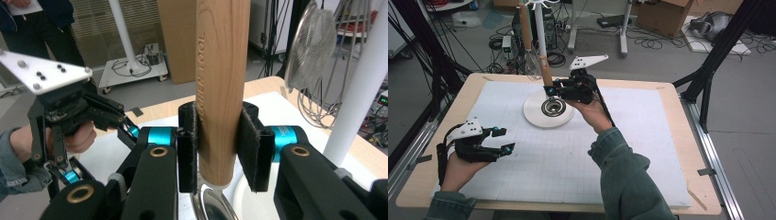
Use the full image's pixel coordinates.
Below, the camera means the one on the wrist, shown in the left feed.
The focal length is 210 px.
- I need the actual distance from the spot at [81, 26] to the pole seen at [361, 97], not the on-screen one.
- 2550mm
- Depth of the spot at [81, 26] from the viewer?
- 2160mm
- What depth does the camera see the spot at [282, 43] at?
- 1889mm
